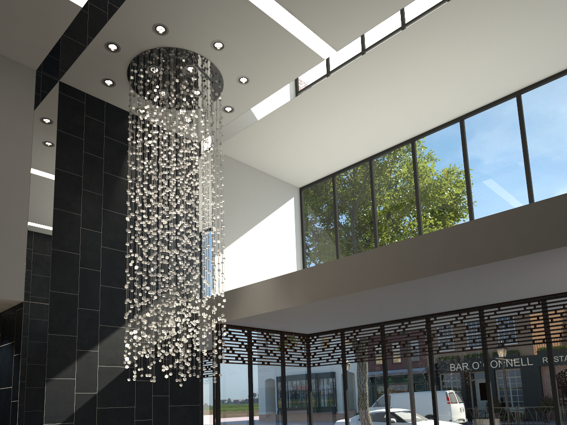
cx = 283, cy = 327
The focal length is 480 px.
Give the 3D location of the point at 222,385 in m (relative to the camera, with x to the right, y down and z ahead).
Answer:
(-1.00, 0.97, 7.89)

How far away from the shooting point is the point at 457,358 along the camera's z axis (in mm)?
7405

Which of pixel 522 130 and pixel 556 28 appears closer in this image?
pixel 556 28

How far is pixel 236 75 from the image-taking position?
21.6ft

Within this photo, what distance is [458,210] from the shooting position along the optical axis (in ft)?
25.0

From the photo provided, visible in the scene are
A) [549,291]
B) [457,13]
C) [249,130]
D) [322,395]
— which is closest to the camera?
[457,13]

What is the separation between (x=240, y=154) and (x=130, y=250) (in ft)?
11.1

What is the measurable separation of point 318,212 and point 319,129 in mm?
2000

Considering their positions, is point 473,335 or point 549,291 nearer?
point 549,291

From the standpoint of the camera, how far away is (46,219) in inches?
243

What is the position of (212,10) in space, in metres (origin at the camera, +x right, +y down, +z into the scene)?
(-0.82, -3.63, 5.48)

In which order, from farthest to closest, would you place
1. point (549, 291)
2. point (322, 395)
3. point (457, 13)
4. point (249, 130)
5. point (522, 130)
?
point (322, 395) > point (249, 130) > point (522, 130) > point (549, 291) > point (457, 13)

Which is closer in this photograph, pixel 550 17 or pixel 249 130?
pixel 550 17

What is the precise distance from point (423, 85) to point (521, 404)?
478 centimetres

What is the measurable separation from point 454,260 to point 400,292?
1032mm

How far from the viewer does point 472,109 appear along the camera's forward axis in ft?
24.7

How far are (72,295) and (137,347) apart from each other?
1.15 metres

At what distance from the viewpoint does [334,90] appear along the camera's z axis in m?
6.96

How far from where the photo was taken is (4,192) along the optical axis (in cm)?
585

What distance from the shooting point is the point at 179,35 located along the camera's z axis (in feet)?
19.1

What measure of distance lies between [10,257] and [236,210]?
13.1 feet

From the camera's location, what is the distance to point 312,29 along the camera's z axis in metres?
5.80

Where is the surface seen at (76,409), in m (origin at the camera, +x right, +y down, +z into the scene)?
(-2.66, 1.06, 6.13)
